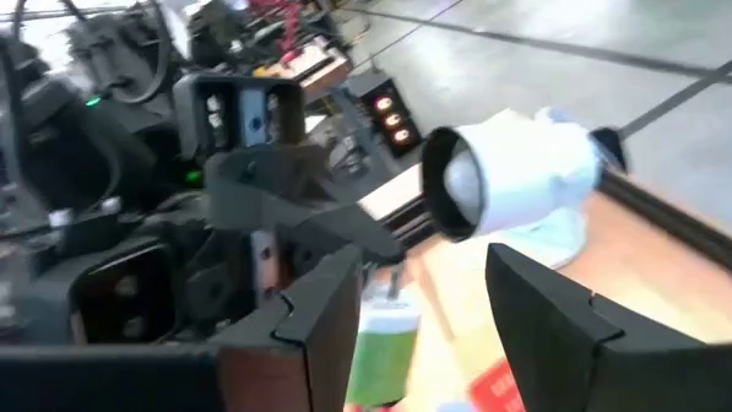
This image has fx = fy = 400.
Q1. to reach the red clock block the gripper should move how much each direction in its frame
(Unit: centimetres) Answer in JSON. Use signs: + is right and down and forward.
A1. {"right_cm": 6.8, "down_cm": 19.2, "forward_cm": 13.3}

